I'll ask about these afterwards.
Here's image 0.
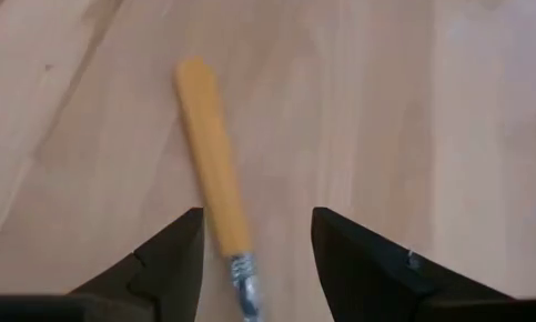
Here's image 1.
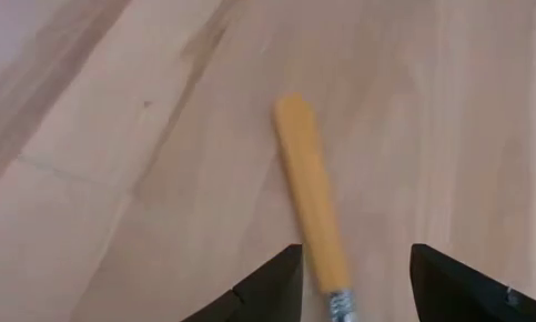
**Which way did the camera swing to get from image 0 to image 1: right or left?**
left

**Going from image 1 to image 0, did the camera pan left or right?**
right

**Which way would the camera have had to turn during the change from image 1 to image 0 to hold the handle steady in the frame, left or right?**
left

